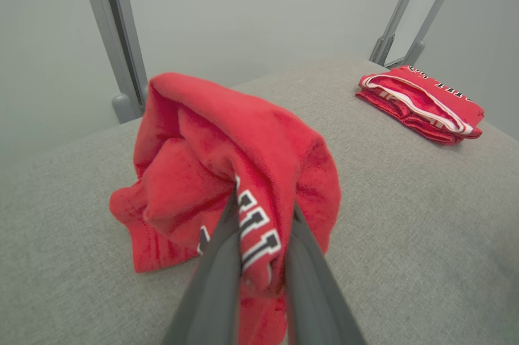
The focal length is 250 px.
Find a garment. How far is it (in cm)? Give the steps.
Location: (427, 105)
Edges: (368, 75), (480, 134)
Size in the image = √((480 − 368)² + (134 − 75)²) = 127 px
True size ≈ 17.3 cm
Depth = focal length × true size / size in the image = 250 × 17.3 / 127 = 34.1 cm
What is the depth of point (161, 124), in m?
0.119
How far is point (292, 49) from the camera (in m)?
0.767
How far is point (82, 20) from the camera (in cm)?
40.5
